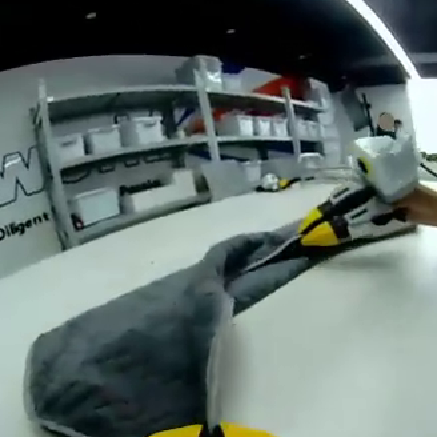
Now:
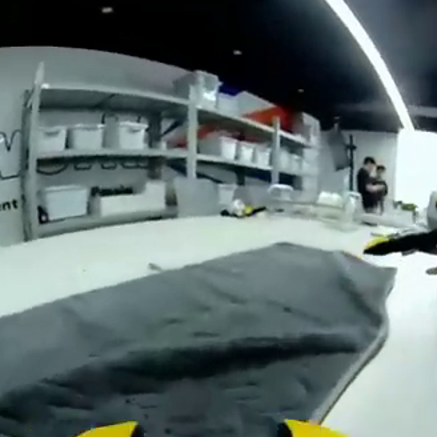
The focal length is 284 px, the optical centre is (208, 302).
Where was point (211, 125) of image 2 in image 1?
[223, 106]
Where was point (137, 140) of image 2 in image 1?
[155, 133]
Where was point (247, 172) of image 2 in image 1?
[269, 146]
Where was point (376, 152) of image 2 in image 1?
[389, 106]
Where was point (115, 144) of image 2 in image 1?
[133, 141]
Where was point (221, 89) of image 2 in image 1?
[224, 69]
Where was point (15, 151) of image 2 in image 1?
[35, 166]
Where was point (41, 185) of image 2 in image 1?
[70, 194]
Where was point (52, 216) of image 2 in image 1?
[87, 221]
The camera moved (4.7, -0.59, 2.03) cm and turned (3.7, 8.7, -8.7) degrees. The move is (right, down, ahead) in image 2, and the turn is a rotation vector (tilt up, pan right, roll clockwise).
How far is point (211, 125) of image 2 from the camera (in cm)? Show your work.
Match in image 1: (223, 106)
Lens distortion: too large to triangulate
Depth by eye ≈ 315.1 cm
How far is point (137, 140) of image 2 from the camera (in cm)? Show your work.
Match in image 1: (155, 133)
Lens distortion: too large to triangulate
Depth by eye ≈ 211.1 cm
